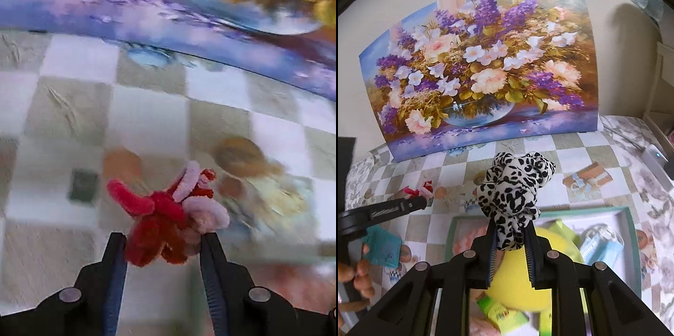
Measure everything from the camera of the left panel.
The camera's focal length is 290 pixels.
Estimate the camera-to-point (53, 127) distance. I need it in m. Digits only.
0.209
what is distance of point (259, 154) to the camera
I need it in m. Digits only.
0.255
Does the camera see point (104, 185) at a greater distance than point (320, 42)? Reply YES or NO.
NO.
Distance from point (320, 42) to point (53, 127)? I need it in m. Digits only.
0.282
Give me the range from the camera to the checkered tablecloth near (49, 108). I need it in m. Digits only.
0.214
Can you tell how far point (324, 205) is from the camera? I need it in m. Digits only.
0.258
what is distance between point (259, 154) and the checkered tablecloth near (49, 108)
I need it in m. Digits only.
0.187
